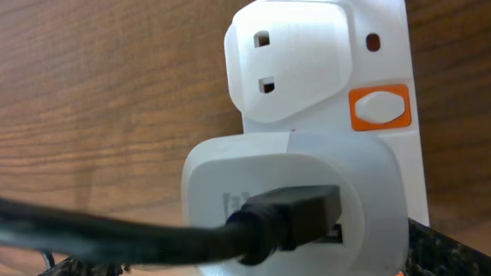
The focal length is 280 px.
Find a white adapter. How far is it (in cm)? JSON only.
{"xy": [321, 81], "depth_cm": 10.2}
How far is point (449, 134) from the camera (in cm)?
11.4
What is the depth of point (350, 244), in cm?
7.2
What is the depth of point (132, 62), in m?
0.170
